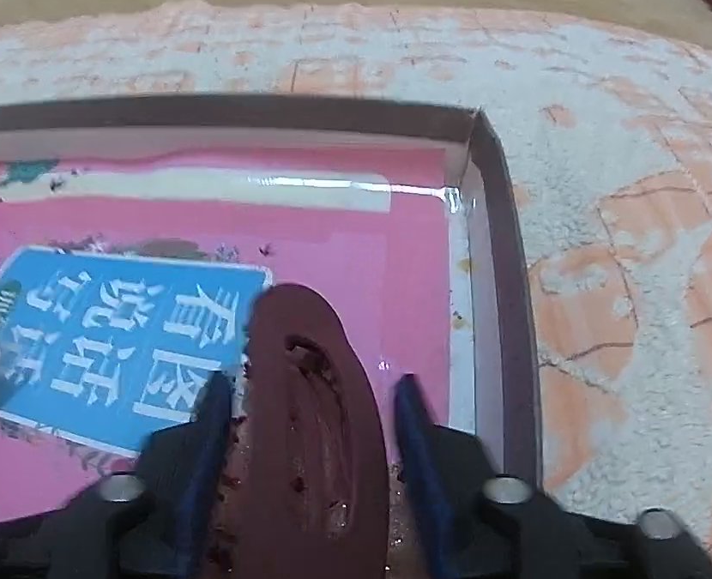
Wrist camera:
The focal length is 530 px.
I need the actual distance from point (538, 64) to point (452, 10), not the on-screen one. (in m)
0.136
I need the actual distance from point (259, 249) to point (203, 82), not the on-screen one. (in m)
0.166
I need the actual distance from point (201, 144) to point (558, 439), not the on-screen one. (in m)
0.203
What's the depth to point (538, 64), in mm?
340
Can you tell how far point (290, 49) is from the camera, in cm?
33.8
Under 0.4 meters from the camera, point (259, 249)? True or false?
True.
